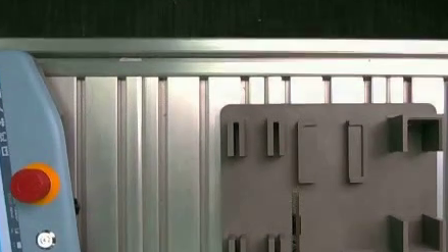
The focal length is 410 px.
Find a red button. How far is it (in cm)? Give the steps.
Pixel: (31, 184)
Endpoints: (31, 168), (31, 202)
Size in the image = 202 - 168 = 34 px
Real size ≈ 2.8 cm
Depth = focal length * real size / size in the image = 410 * 2.8 / 34 = 33.8 cm
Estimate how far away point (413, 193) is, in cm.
38.9
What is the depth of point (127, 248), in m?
0.390
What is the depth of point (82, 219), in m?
0.388
